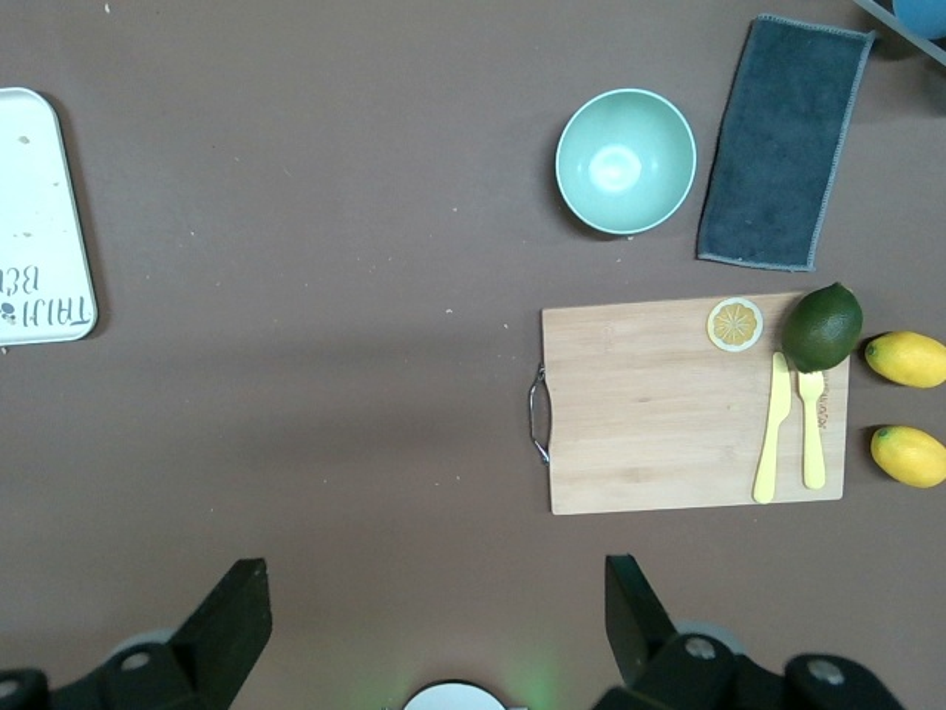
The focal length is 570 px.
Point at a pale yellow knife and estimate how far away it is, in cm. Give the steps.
Position in the image: (779, 400)
Endpoints: (763, 502), (785, 359)
Span in the image = √((785 - 763)² + (502 - 359)²) = 145 px
True span ≈ 16.3 cm
Distance from the camera = focal length · true span / span in the image = 570 · 16.3 / 145 = 64.1 cm
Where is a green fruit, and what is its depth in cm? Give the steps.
Position in the image: (822, 324)
Endpoints: (797, 303), (847, 354)
Span in the image = √((847 - 797)² + (354 - 303)²) = 71 px
True span ≈ 6.7 cm
Distance from the camera = focal length · true span / span in the image = 570 · 6.7 / 71 = 53.8 cm
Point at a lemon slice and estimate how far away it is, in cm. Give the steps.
Position in the image: (733, 324)
Endpoints: (707, 324), (761, 324)
Span in the image = 761 - 707 = 54 px
True span ≈ 5.9 cm
Distance from the camera = focal length · true span / span in the image = 570 · 5.9 / 54 = 62.3 cm
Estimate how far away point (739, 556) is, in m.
0.666
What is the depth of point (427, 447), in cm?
65.3
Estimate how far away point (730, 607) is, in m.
0.677
